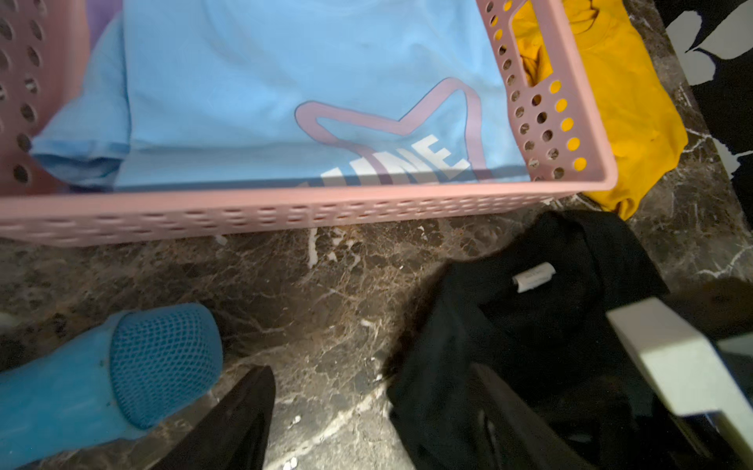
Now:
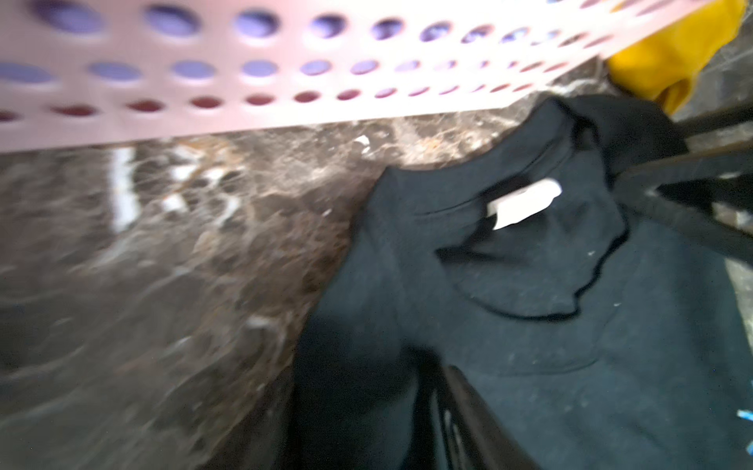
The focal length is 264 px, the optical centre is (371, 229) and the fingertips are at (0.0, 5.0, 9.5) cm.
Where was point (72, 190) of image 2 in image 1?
[293, 247]
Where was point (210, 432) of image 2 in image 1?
[340, 378]
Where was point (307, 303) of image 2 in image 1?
[389, 317]
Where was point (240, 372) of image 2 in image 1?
[356, 349]
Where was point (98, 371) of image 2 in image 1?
[297, 335]
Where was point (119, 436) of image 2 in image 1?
[303, 370]
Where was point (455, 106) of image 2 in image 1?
[475, 213]
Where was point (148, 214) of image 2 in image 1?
[321, 260]
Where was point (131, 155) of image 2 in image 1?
[316, 231]
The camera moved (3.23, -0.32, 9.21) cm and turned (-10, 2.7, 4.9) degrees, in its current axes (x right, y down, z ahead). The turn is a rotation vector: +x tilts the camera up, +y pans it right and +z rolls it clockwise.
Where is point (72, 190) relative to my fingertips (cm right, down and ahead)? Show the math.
In image 1: (293, 247)
Lens distortion: small
With the camera's turn undone = (293, 247) rotated by (10, -2.7, -4.9) degrees = (279, 208)
Shift in x = 279 − 72 = 207 px
Pixels from centre = 279 − 371 = -92 px
Depth = (focal length × move right − pixels from centre × move ahead) ÷ shift = (264 × 3.23 − (-92) × 9.21) ÷ 207 = (852.72 − (-847.32)) ÷ 207 = 1700.04 ÷ 207 = 8.2 cm
Right of the camera = (x − centre x) × depth ÷ focal length = (72 − 371) × 8.2 ÷ 264 = -9.3 cm
Down from the camera = (y − centre y) × depth ÷ focal length = (190 − 229) × 8.2 ÷ 264 = -1.2 cm
From the fingertips = (right, down, depth) − fingertips = (-9.3, -1.2, 8.2) − (0.0, 5.0, 9.5) = (-9.3, -6.2, -1.3) cm
Would the fingertips close on that exact spot? no
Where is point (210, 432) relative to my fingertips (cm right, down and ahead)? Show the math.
In image 1: (340, 378)
Lens distortion: small
With the camera's turn undone = (340, 378) rotated by (10, -2.7, -4.9) degrees = (340, 325)
Shift in x = 340 − 210 = 130 px
Pixels from centre = 340 − 371 = -31 px
Depth = (focal length × move right − pixels from centre × move ahead) ÷ shift = (264 × 3.23 − (-31) × 9.21) ÷ 130 = (852.72 − (-285.51)) ÷ 130 = 1138.23 ÷ 130 = 8.8 cm
Right of the camera ≈ -5.4 cm
Down from the camera ≈ 6.4 cm
From the fingertips = (right, down, depth) − fingertips = (-5.4, 6.4, 8.8) − (0.0, 5.0, 9.5) = (-5.4, 1.4, -0.7) cm
Would the fingertips close on that exact spot? no
